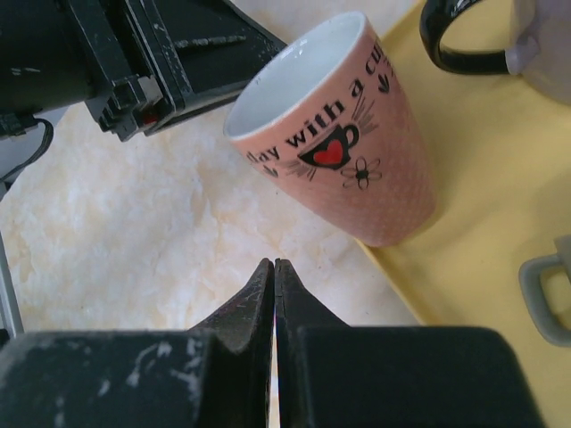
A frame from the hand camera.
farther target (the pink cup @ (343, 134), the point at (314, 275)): point at (314, 275)
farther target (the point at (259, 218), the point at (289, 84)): point at (259, 218)
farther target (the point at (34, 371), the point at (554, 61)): point at (554, 61)
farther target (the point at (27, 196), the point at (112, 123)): point at (27, 196)
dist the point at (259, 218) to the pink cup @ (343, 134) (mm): 132
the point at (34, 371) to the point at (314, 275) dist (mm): 185
